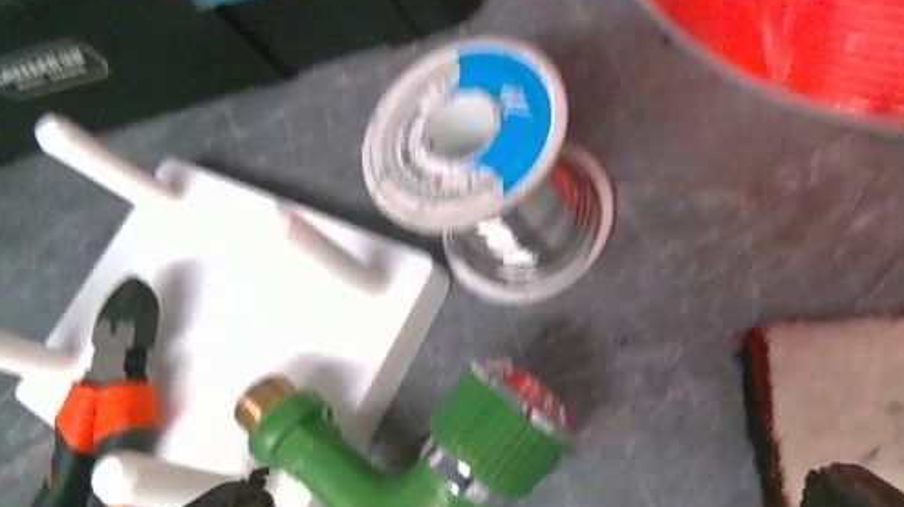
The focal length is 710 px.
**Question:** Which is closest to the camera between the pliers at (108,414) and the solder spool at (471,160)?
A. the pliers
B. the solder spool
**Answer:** B

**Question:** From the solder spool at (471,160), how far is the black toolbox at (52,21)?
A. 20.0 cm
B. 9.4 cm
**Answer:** A

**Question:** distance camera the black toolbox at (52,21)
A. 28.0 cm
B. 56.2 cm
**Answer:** A

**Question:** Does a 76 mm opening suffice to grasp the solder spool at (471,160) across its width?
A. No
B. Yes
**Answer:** B

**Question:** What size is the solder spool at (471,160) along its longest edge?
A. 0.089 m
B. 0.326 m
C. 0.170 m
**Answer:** A

